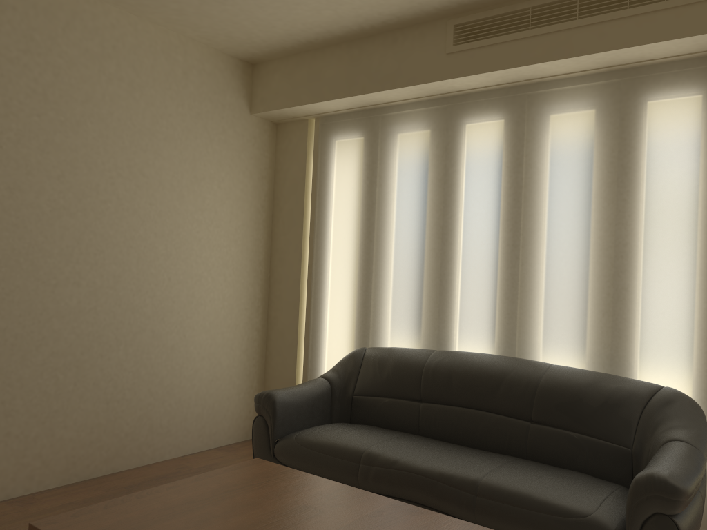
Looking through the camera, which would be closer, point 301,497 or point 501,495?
point 301,497

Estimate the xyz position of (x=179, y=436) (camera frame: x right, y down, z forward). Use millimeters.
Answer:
(-1251, 1231, 4392)

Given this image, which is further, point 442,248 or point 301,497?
point 442,248

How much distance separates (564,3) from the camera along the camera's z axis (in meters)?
3.38

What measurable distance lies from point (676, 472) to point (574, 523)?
45 centimetres

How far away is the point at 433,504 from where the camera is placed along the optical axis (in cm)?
289

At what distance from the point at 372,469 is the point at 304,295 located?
2.04 m

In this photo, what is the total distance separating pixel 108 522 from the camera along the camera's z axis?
206cm

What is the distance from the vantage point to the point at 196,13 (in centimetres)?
395

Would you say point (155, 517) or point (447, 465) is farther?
point (447, 465)

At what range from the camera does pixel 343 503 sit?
2333 mm

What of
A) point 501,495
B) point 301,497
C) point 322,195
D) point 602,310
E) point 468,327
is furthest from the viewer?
point 322,195

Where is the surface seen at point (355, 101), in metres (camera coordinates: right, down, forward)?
(0.01, -1.17, 4.37)

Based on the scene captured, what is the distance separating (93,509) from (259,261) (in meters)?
2.97

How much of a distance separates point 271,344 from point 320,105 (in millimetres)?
1952

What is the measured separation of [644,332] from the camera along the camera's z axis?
333 cm

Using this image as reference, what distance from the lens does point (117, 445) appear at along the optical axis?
4.00 meters

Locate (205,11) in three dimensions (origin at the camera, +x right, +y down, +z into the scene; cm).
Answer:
(-95, -162, 391)

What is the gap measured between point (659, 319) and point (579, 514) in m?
1.29

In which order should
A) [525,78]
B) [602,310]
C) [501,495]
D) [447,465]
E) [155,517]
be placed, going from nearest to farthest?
[155,517] < [501,495] < [447,465] < [602,310] < [525,78]

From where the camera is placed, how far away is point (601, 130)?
351cm

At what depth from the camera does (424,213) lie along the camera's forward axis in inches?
165

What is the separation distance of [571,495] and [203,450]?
285cm
